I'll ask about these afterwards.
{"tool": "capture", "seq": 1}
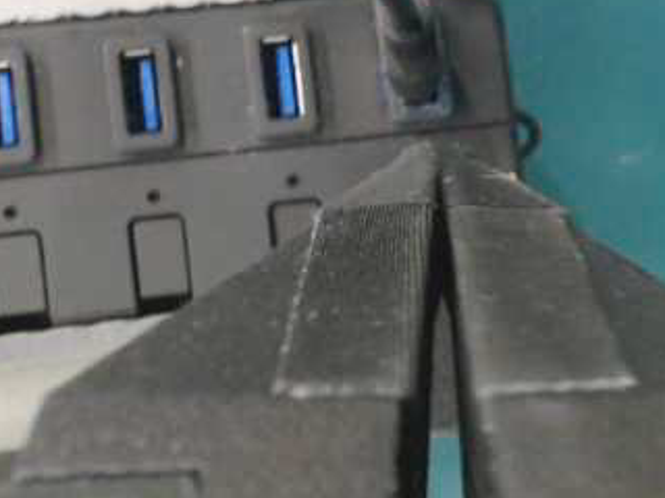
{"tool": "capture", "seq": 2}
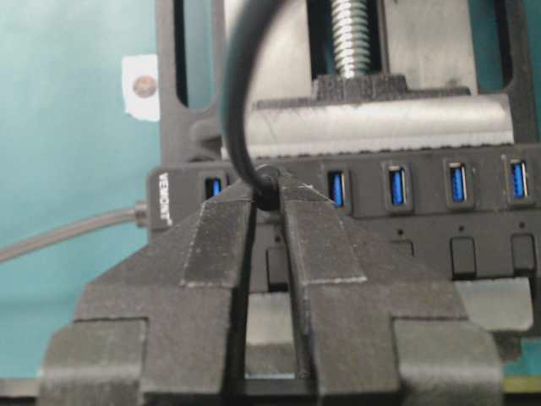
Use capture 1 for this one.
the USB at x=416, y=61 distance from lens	177 millimeters
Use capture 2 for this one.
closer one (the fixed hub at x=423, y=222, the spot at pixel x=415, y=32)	the fixed hub at x=423, y=222
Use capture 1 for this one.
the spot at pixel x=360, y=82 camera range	204 millimeters
